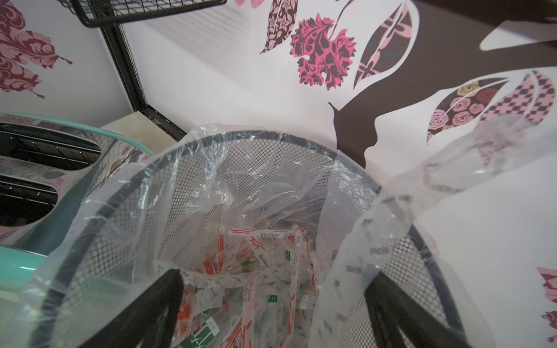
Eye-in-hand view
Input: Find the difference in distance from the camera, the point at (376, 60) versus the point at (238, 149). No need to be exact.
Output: My estimate is 4 cm.
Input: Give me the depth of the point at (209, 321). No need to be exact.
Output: 23 cm from the camera.
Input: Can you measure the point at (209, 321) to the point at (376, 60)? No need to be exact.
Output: Around 34 cm, point to point.
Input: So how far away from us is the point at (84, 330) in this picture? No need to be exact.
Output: I'd say 10 cm.
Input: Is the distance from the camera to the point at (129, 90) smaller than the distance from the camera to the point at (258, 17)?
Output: No.
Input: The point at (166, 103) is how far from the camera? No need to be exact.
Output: I'd say 52 cm.
